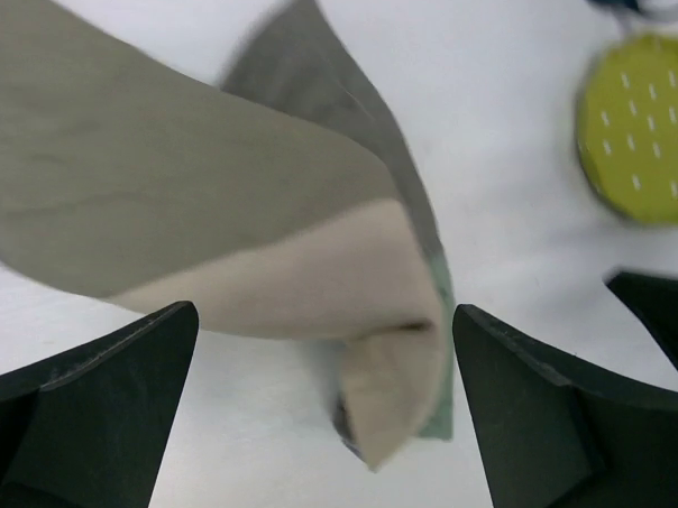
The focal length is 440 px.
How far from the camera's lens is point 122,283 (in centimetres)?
31.3

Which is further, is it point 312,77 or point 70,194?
point 312,77

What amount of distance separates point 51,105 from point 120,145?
0.177 ft

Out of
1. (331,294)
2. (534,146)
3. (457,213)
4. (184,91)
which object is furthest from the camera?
(534,146)

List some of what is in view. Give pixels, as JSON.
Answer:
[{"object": "cloth", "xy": [245, 232]}]

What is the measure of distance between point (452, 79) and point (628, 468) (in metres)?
0.40

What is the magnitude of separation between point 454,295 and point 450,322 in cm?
2.4

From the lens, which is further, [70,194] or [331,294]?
[70,194]

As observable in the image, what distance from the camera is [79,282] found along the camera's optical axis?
313 millimetres

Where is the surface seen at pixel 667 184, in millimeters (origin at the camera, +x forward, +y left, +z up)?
(449, -340, 72)

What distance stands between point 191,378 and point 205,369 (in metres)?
0.01

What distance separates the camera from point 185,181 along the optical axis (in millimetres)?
326

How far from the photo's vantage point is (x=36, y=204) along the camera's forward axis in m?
0.31

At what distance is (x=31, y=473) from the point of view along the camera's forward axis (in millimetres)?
70

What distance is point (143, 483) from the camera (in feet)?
0.36

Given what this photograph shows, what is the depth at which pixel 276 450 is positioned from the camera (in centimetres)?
34.4

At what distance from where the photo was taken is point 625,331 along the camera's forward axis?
437mm

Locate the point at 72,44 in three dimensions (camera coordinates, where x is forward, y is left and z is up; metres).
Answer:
(0.321, 0.195, 0.154)
